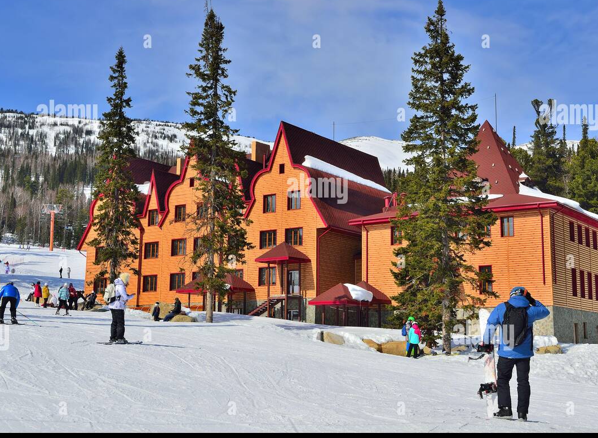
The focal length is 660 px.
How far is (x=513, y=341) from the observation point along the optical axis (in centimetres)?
965

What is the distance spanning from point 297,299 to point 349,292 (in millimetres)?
6266

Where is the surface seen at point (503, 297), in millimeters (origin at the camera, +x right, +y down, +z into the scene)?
(11141, 4294, 35854)

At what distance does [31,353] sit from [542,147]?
63970 mm

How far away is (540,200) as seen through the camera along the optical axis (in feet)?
118

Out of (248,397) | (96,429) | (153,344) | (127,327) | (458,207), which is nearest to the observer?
(96,429)

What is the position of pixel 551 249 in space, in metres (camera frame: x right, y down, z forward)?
(13.68, 1.63, 35.49)

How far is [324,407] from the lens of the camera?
10.8 metres

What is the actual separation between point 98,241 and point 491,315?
36134 mm

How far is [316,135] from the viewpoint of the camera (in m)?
47.7

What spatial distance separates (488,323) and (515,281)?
27.5 meters

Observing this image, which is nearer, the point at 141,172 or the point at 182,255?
the point at 182,255

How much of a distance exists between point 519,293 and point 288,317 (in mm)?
32474

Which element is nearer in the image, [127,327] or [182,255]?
[127,327]

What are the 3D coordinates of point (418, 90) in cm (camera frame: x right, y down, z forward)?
(559, -603, 3079)

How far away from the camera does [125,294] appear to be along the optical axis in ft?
54.6

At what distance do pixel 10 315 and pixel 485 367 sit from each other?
62.1 ft

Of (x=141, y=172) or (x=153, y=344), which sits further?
(x=141, y=172)

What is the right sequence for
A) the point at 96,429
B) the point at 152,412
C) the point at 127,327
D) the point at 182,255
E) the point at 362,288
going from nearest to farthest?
the point at 96,429 → the point at 152,412 → the point at 127,327 → the point at 362,288 → the point at 182,255

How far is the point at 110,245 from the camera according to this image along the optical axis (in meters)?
41.9

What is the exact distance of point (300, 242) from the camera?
42867 mm

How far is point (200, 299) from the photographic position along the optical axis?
151 ft

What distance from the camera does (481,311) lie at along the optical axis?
15.5 metres
